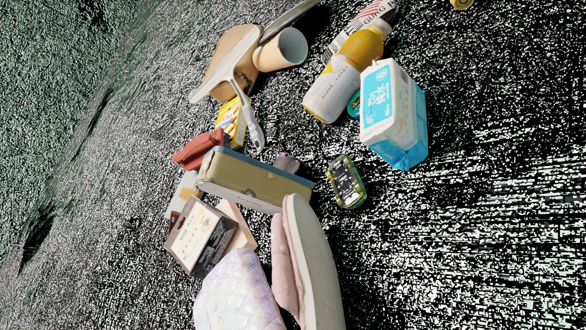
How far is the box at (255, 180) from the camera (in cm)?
64.3
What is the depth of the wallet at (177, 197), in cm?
96.0
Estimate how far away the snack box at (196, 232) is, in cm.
75.7
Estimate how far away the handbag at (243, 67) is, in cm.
103.1
